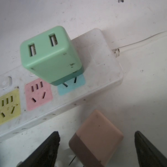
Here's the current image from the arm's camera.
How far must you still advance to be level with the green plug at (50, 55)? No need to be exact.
10 millimetres.
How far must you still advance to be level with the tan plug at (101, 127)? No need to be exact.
7 millimetres.
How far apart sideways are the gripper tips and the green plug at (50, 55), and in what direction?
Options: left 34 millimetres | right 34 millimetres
left 34 millimetres
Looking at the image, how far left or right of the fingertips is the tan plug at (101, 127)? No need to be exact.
Right 6 millimetres.
